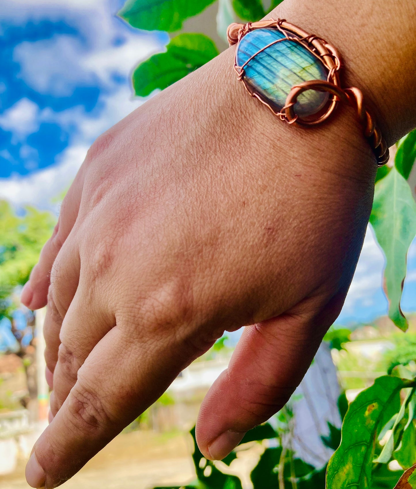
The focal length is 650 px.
| the green leaf @ 173,63 depth | 37.1 centimetres. |
| point 215,132 depth | 23.4 centimetres. |
| the copper cuff bracelet @ 297,76 depth | 21.9 centimetres. |
